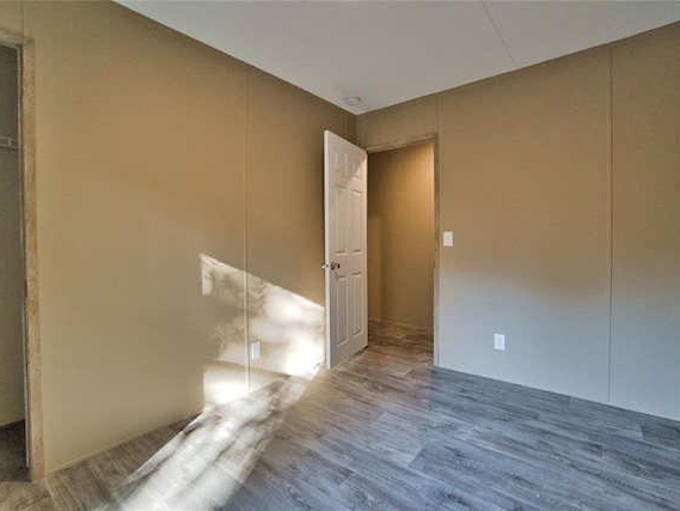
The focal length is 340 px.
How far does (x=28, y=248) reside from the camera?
156 cm

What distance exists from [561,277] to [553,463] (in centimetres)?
126

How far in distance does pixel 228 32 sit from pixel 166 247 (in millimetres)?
1362

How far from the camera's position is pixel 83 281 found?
1.74m

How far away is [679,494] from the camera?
150 centimetres

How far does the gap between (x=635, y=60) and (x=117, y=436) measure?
383 cm

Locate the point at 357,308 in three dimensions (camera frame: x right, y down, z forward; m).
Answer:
(0.18, 0.53, 3.38)

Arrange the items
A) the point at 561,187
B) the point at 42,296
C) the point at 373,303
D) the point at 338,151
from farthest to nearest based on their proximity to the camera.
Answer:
the point at 373,303, the point at 338,151, the point at 561,187, the point at 42,296

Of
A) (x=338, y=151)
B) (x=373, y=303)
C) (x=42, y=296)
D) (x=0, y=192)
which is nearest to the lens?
(x=42, y=296)

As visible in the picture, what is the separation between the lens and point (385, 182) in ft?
14.9

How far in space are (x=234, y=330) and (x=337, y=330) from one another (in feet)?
3.12

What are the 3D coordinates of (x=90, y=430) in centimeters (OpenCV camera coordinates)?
(-131, 91, 177)

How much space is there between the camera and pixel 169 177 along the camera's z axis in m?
2.05

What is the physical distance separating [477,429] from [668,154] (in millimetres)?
2024

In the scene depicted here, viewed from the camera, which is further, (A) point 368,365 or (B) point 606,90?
(A) point 368,365

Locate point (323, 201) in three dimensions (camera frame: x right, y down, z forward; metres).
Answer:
(-0.16, -0.50, 3.18)

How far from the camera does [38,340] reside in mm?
1602

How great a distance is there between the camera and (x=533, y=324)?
256cm

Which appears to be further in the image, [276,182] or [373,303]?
[373,303]

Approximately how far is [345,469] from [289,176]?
2.10m

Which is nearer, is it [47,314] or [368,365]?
[47,314]

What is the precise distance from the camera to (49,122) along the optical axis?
5.30ft

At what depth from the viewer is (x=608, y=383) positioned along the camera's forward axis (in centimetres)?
229
